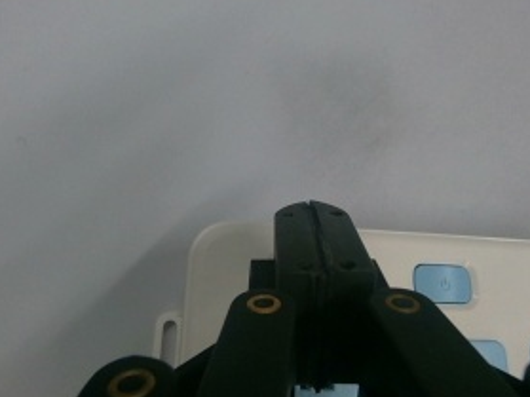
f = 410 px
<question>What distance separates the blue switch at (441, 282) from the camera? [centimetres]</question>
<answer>About 12.5 cm</answer>
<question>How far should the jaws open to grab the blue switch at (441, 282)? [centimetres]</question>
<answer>About 1.1 cm</answer>
